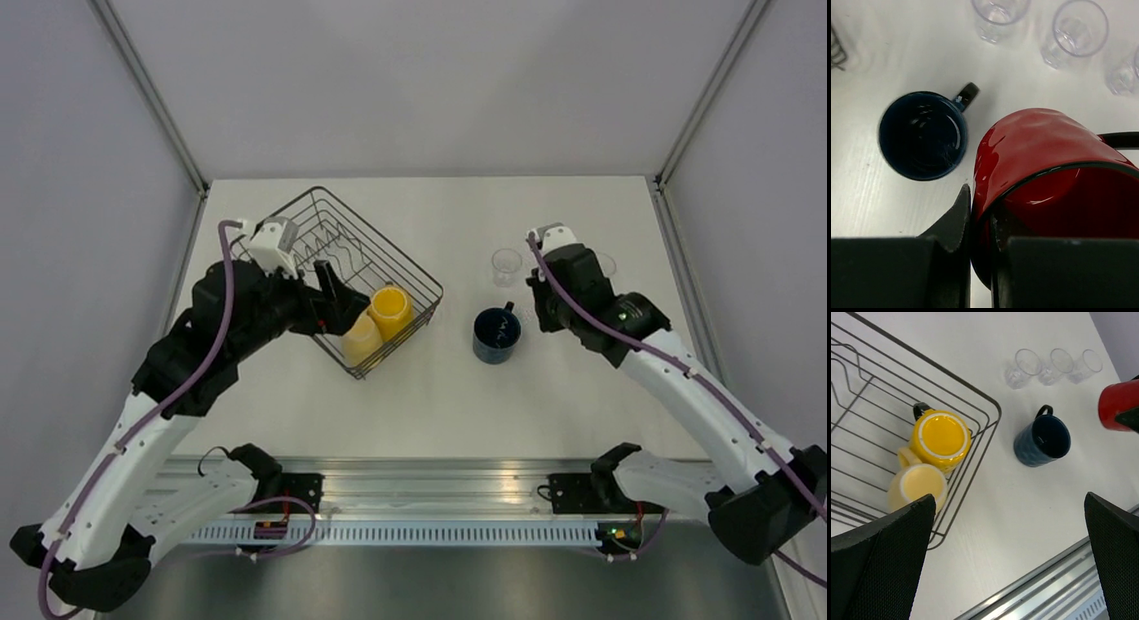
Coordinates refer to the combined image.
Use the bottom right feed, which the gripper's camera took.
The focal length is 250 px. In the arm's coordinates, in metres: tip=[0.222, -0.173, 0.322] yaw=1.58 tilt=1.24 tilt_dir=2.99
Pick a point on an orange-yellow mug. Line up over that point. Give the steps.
Orange-yellow mug: pixel (940, 437)
Going straight down, the gripper lands at: (929, 532)
Error right in the image: about -0.012 m, ignoring height (the point only appears right of the landing spot because of the viewpoint)
Error up in the image: about 0.124 m
Image right, in the arm's axes = (cos(yaw), sin(yaw)) = (cos(1.58), sin(1.58)) = (-0.009, 1.000)
Image up, in the arm's axes = (-sin(yaw), cos(yaw)) = (-1.000, -0.009)
Move = error right * image right + error up * image up = -0.012 * (-0.009, 1.000) + 0.124 * (-1.000, -0.009) = (-0.124, -0.013) m
New position = tip + move = (0.222, -0.173) + (-0.124, -0.013) = (0.098, -0.186) m
Length of the move = sqrt((-0.124)^2 + (-0.013)^2) = 0.125 m
Lined up to begin with (within 0.02 m)? 0.125 >= 0.02, so no
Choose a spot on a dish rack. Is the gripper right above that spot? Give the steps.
Dish rack: pixel (878, 395)
Going straight down, the gripper lands at: (929, 532)
Error right in the image: about -0.110 m
Error up in the image: about 0.230 m
Image right, in the arm's axes = (cos(yaw), sin(yaw)) = (cos(1.58), sin(1.58)) = (-0.009, 1.000)
Image up, in the arm's axes = (-sin(yaw), cos(yaw)) = (-1.000, -0.009)
Move = error right * image right + error up * image up = -0.110 * (-0.009, 1.000) + 0.230 * (-1.000, -0.009) = (-0.229, -0.112) m
New position = tip + move = (0.222, -0.173) + (-0.229, -0.112) = (-0.007, -0.285) m
Length of the move = sqrt((-0.229)^2 + (-0.112)^2) = 0.255 m
Lined up (within 0.02 m)? 0.255 >= 0.02, so no
